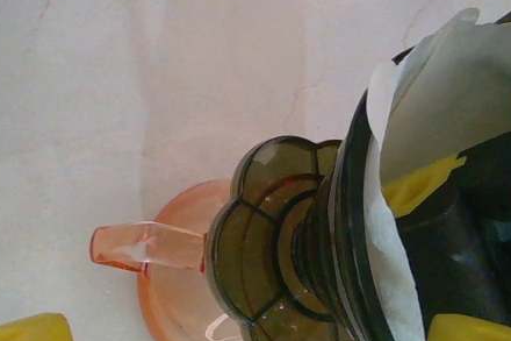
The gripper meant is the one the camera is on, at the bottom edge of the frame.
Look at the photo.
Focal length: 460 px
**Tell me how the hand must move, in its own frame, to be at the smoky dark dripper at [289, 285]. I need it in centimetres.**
right: 1.5, down: 3.8, forward: 6.1

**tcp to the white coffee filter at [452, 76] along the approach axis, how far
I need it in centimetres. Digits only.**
4.6

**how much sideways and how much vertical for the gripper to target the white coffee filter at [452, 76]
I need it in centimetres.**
right: 5.2, up: 4.3

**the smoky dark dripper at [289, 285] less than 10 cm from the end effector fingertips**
yes

